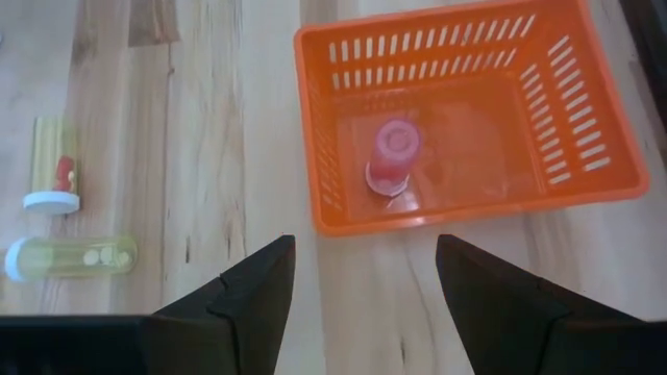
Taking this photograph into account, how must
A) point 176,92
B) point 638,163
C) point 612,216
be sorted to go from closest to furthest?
point 638,163 → point 612,216 → point 176,92

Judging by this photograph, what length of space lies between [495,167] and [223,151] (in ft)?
0.580

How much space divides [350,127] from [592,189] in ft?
0.452

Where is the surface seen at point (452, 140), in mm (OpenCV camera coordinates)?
(76, -31, 218)

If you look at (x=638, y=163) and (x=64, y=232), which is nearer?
(x=638, y=163)

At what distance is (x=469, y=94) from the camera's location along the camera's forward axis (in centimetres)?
22.4

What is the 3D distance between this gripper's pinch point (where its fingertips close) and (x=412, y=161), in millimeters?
65

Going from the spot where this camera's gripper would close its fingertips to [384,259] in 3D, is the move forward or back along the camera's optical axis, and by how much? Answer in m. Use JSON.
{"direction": "forward", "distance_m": 0.095}

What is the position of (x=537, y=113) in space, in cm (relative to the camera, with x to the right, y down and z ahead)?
(12.7, -4.7, 21.0)

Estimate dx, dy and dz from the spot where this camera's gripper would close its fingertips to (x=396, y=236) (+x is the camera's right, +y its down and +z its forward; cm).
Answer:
(2.7, 1.1, 9.8)

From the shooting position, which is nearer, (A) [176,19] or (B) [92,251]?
(B) [92,251]

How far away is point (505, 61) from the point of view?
216 millimetres

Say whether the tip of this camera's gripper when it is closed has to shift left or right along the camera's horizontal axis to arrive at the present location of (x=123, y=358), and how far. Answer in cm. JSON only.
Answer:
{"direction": "left", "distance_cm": 3.3}

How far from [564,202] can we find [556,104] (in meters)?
0.076

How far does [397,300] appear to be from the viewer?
19.8 cm

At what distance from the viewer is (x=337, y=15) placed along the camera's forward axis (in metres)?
0.248

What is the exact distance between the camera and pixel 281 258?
0.087m

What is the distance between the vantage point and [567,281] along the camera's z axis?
7.70 inches

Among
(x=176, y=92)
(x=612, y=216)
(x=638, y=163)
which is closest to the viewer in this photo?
(x=638, y=163)

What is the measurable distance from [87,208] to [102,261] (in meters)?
0.040

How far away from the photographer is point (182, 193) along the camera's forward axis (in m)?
0.222

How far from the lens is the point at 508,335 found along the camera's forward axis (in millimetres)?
70

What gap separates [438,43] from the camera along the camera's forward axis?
0.196 metres

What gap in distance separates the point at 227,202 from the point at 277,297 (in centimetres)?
14.6

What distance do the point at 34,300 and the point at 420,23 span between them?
0.285 metres

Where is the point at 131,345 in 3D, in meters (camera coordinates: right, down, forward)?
(-0.021, 0.017, 0.035)

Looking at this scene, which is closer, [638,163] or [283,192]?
[638,163]
